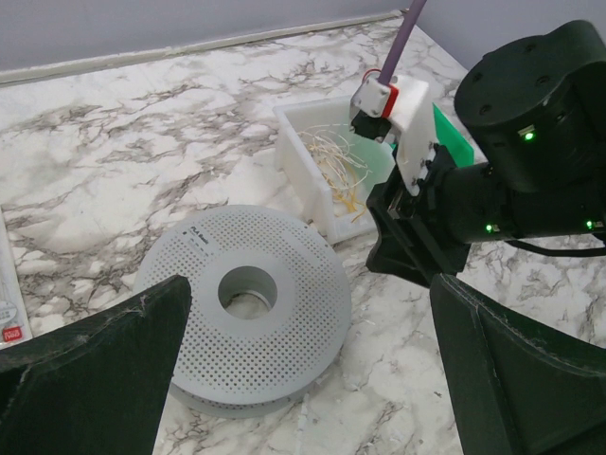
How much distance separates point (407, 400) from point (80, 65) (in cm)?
62.0

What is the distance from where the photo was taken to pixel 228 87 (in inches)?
25.29

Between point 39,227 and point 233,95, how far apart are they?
32.2cm

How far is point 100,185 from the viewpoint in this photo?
50.1 centimetres

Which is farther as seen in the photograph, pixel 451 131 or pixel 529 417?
pixel 451 131

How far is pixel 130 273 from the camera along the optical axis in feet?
1.460

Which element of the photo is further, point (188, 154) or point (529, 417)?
point (188, 154)

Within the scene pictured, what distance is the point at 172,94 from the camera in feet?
2.006

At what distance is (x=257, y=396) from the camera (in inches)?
13.16

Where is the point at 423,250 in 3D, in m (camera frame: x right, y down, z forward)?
(0.090, 0.017, 0.299)

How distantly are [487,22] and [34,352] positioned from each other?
0.931 m

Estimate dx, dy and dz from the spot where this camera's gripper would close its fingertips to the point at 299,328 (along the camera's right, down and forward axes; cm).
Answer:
(-0.6, 7.1, 22.5)

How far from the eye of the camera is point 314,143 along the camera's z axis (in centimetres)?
57.1

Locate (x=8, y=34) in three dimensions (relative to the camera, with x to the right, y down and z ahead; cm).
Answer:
(-37.4, -24.6, 55.0)

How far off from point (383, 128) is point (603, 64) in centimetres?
12.3

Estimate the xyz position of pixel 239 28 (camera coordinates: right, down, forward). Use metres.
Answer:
(-0.111, -0.347, 0.728)

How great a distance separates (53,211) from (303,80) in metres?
0.421

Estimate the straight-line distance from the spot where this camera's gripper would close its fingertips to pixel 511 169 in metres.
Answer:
0.131

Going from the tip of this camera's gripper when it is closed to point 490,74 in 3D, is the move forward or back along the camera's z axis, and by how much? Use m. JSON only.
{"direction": "forward", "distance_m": 0.057}

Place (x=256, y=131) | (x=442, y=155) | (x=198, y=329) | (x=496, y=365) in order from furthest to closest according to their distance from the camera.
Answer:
(x=256, y=131) → (x=198, y=329) → (x=442, y=155) → (x=496, y=365)

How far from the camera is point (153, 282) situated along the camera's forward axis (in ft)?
1.224

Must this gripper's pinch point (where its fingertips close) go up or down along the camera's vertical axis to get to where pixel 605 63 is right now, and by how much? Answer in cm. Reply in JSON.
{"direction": "up", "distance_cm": 9.1}

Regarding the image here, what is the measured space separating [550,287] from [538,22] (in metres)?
0.495

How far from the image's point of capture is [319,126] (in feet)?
1.841

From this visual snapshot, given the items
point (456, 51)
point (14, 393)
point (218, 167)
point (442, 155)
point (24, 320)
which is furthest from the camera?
point (456, 51)

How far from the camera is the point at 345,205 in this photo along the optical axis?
21.61 inches

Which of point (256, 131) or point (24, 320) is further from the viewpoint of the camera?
point (256, 131)
